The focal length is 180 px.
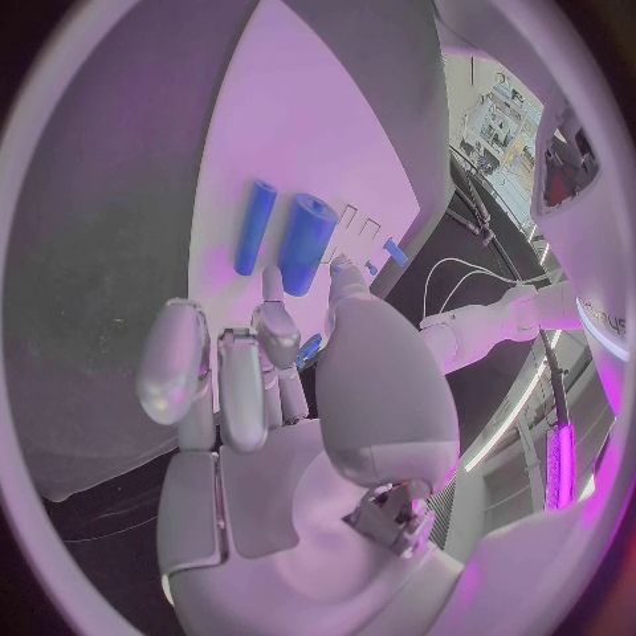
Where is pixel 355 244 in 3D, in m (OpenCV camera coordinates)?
(0.048, -0.064, 0.186)

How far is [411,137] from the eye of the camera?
5.78 inches

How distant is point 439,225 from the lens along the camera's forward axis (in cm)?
59.5

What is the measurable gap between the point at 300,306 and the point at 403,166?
197 mm

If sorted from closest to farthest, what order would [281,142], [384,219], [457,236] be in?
1. [281,142]
2. [384,219]
3. [457,236]

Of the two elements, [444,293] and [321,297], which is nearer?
[321,297]

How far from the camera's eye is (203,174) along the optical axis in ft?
0.220

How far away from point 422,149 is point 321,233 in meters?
0.212

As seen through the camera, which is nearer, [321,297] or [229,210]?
[229,210]

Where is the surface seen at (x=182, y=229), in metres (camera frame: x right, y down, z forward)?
(-0.073, -0.040, 0.081)

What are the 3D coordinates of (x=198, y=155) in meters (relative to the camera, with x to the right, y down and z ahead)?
(-0.055, -0.063, 0.063)

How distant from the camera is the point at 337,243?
16.9 cm

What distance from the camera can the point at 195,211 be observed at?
0.076m

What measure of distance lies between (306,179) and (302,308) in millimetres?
145

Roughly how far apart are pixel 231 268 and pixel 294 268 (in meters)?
0.046

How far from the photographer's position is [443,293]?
653 millimetres

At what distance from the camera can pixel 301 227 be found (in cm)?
10.7

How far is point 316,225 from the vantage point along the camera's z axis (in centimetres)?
10.5

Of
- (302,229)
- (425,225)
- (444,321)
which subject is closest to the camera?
(302,229)

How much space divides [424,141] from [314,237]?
219 mm

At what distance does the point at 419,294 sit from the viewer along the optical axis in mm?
713

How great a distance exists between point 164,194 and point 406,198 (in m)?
0.299

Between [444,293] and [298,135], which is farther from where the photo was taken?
[444,293]
